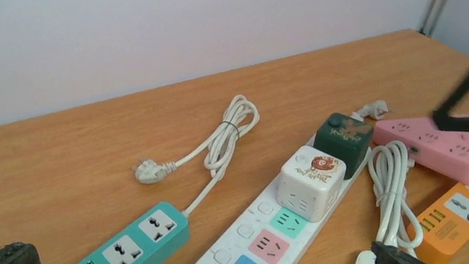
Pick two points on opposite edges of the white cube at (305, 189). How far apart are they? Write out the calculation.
Physical size ≈ 7.6 cm
Opposite edges: (294, 212), (324, 152)
Size in the image = √((324 - 294)² + (212 - 152)²) = 67 px
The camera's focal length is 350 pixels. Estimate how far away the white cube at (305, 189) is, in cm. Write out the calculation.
Distance from the camera = focal length × physical size / size in the image = 350 × 7.6 / 67 = 39.7 cm
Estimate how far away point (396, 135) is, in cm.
49.3
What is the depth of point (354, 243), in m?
0.408
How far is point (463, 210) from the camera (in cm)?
40.1
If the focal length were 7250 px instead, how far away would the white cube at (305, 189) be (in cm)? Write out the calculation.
Distance from the camera = focal length × physical size / size in the image = 7250 × 7.6 / 67 = 822.4 cm
